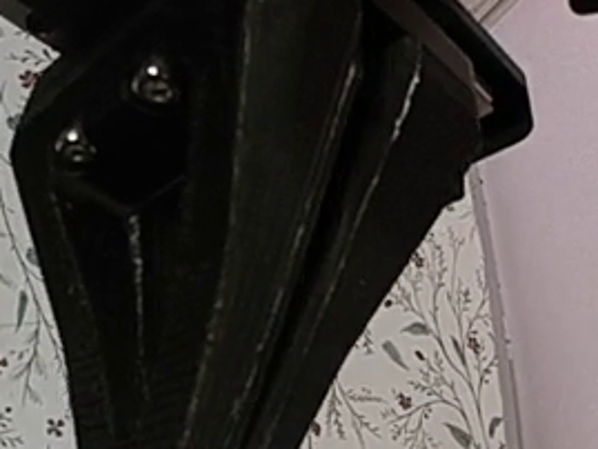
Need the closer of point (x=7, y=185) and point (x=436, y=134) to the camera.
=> point (x=436, y=134)
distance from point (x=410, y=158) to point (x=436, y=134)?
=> 0.7 cm
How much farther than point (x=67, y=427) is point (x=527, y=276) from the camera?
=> 28.2 cm
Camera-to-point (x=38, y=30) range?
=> 12.3 cm
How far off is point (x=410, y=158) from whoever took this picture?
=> 10.4 cm
